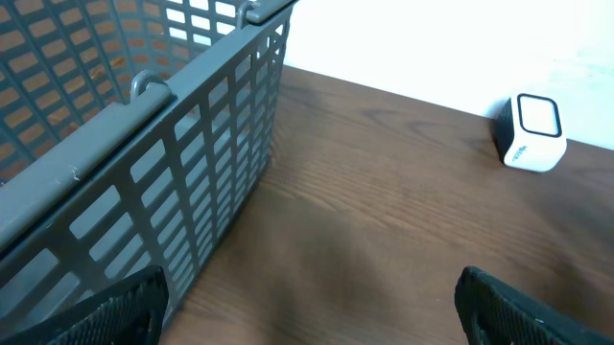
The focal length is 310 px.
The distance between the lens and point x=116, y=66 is 431mm.
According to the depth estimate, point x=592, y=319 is 374mm from the camera.
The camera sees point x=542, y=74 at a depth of 552mm.
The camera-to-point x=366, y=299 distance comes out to 361mm.
